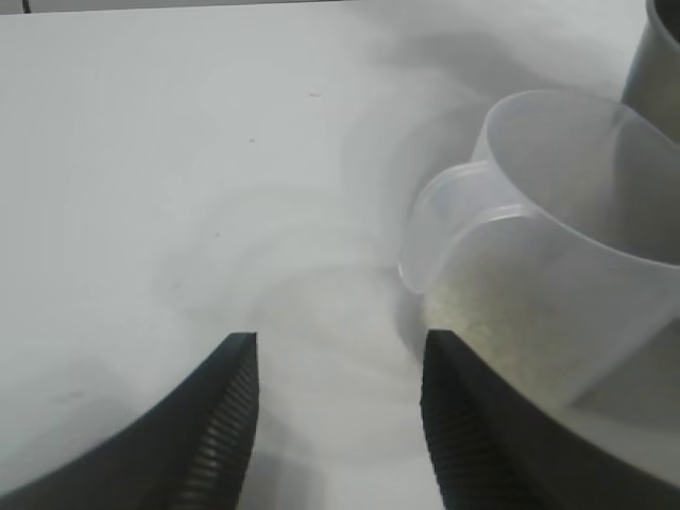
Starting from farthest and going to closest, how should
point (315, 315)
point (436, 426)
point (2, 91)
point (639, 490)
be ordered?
point (2, 91) > point (315, 315) > point (436, 426) > point (639, 490)

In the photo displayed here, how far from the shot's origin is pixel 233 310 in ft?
0.610

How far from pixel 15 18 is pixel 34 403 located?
23.4cm

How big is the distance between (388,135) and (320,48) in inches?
3.52

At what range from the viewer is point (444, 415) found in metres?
0.105

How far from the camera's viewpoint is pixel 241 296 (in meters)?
0.190

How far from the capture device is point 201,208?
0.218 m

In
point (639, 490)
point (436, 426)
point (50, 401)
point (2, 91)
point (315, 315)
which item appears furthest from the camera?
point (2, 91)

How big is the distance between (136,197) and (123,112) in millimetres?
59

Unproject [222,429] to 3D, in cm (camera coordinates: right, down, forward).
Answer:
(-2.1, 3.2, 9.2)

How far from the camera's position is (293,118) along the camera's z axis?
0.892ft

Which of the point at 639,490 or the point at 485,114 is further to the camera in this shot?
the point at 485,114

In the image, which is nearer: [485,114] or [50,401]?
[50,401]

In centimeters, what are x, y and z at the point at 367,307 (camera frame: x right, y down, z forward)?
(0.7, 2.4, 19.6)

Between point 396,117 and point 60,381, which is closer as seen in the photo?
point 60,381

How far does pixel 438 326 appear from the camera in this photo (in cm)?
18.3

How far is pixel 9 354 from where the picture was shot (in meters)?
0.163

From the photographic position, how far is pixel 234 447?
3.95 inches

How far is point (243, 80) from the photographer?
11.39 inches

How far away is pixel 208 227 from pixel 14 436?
0.304 feet

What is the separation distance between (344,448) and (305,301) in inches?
2.12

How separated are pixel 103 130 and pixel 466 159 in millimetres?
168

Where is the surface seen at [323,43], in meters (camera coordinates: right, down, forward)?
(-0.014, -0.120, 0.333)
